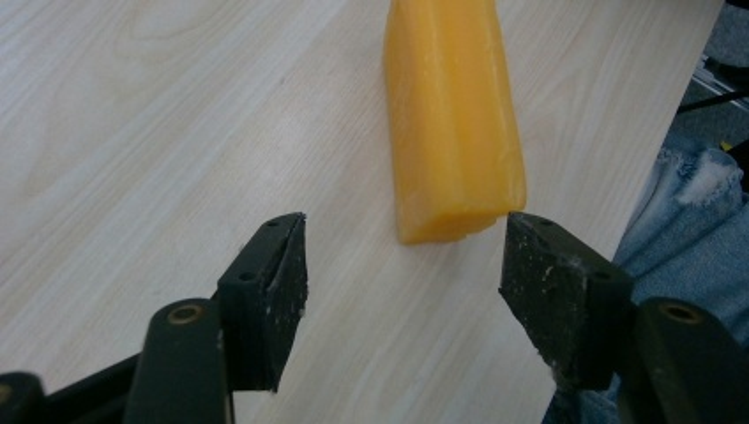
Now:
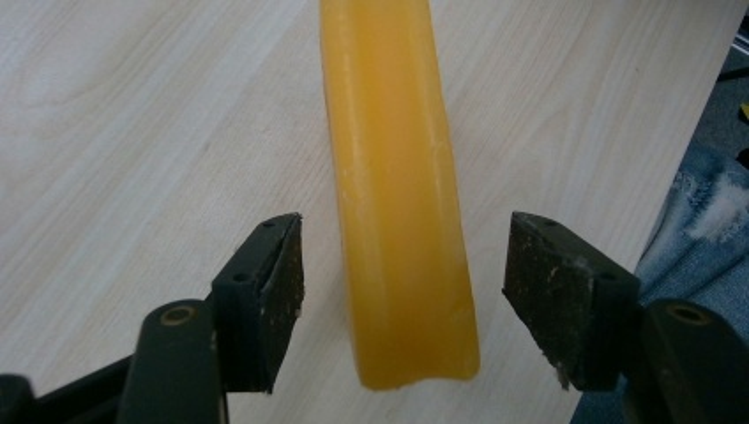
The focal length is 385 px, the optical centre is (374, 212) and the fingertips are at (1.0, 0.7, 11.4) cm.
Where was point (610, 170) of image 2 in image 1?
[611, 128]
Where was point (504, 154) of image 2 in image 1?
[525, 107]
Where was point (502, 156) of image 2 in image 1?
[524, 108]
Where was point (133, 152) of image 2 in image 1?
[221, 80]
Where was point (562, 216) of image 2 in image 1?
[573, 161]
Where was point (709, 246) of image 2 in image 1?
[695, 209]
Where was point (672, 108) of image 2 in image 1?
[661, 84]
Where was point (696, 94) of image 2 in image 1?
[680, 76]
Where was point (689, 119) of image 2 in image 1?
[675, 94]
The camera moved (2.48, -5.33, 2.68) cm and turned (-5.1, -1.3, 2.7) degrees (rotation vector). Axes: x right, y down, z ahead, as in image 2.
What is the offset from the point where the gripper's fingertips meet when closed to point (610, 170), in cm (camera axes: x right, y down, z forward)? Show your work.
Same point in image 1: (611, 128)
Lens distortion: small
Without the rotation = (611, 128) rotated by (5.1, 1.3, -2.7) degrees = (624, 78)
Shift in y = 78 − 170 = -92 px
Pixels from centre = 78 − 212 = -134 px
Depth = (focal length × move down − pixels from centre × move ahead) ÷ shift = (385 × (-5.33) − (-134) × 2.68) ÷ (-92) = (-2052.05 − (-359.12)) ÷ (-92) = -1692.93 ÷ (-92) = 18.4 cm
Right of the camera = (x − centre x) × depth ÷ focal length = (610 − 374) × 18.4 ÷ 385 = 11.3 cm
Down from the camera = (y − centre y) × depth ÷ focal length = (170 − 212) × 18.4 ÷ 385 = -2.0 cm
From the fingertips = (right, down, depth) − fingertips = (11.3, -2.0, 18.4) − (1.0, 0.7, 11.4) = (10.3, -2.7, 7.0) cm
Would closing now pinch that exact spot? no
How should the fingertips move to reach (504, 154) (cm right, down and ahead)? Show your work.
Same point in image 1: (525, 107)
Lens distortion: small
Without the rotation = (525, 107) rotated by (5.1, 1.3, -2.7) degrees = (534, 60)
Shift in y = 60 − 154 = -94 px
Pixels from centre = 60 − 212 = -152 px
Depth = (focal length × move down − pixels from centre × move ahead) ÷ shift = (385 × (-5.33) − (-152) × 2.68) ÷ (-94) = (-2052.05 − (-407.36)) ÷ (-94) = -1644.69 ÷ (-94) = 17.5 cm
Right of the camera = (x − centre x) × depth ÷ focal length = (504 − 374) × 17.5 ÷ 385 = 5.9 cm
Down from the camera = (y − centre y) × depth ÷ focal length = (154 − 212) × 17.5 ÷ 385 = -2.6 cm
From the fingertips = (right, down, depth) − fingertips = (5.9, -2.6, 17.5) − (1.0, 0.7, 11.4) = (4.9, -3.3, 6.1) cm
Would closing now pinch that exact spot? no
